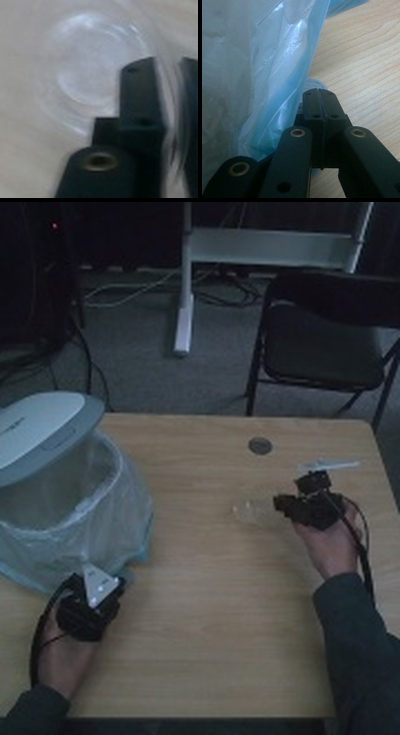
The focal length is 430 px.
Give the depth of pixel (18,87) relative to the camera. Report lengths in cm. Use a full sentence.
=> The camera is separated from pixel (18,87) by 20.2 cm.
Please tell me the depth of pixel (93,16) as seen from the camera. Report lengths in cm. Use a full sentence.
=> The distance between the camera and pixel (93,16) comes out to 21.0 cm.
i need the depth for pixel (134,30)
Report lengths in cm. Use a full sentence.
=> Pixel (134,30) is at a depth of 20.1 cm.
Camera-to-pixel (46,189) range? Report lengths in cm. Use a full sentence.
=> From the viewpoint of this photo, pixel (46,189) is 17.9 cm away.
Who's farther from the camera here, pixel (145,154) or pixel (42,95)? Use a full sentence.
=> Given pixel (145,154) and pixel (42,95), the farther one from the lens is pixel (42,95).
